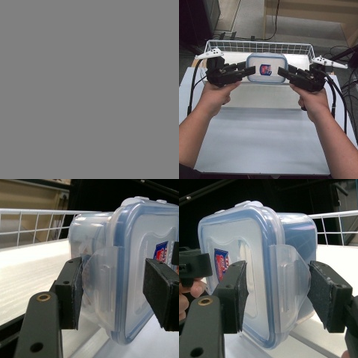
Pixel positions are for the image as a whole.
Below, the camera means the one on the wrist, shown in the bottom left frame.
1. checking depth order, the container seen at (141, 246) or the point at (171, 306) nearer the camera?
The point at (171, 306).
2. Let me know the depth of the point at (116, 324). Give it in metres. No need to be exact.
0.11 metres.
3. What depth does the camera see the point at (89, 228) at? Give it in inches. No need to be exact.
4 inches.
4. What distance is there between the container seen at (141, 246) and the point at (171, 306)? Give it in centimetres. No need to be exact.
5 centimetres.
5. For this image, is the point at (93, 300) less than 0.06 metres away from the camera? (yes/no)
No.
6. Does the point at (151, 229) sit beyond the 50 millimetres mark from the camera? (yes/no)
Yes.
